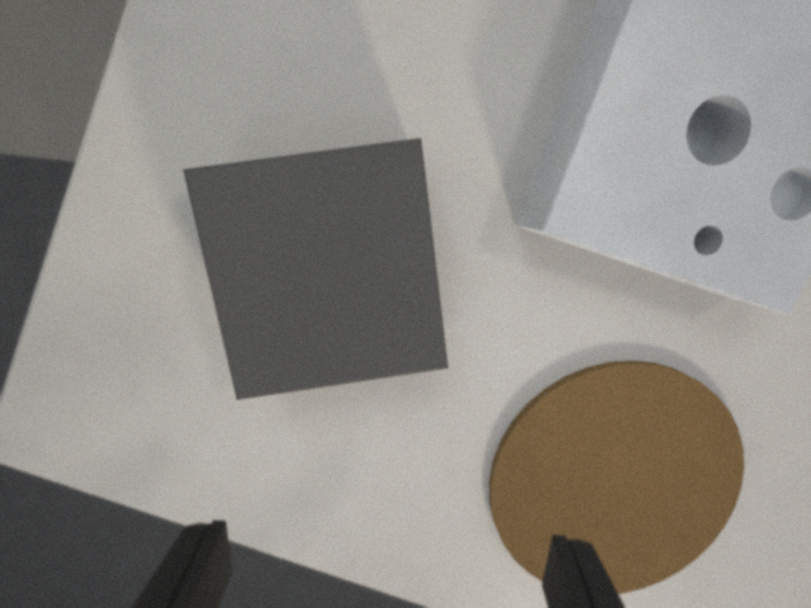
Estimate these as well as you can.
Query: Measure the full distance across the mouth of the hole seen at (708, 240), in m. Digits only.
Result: 0.008
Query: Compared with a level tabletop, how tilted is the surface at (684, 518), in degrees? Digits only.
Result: 0
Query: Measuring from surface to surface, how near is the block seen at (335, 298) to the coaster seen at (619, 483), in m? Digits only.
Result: 0.043
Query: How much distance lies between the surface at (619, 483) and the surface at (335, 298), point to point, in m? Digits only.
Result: 0.129
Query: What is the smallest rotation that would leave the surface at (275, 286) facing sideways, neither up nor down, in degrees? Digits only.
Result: 90
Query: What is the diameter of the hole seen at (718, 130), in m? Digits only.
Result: 0.018
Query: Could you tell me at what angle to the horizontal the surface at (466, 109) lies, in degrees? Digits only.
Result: 0
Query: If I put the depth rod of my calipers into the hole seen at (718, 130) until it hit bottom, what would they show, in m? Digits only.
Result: 0.014
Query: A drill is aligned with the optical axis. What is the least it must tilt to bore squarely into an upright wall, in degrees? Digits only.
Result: 77
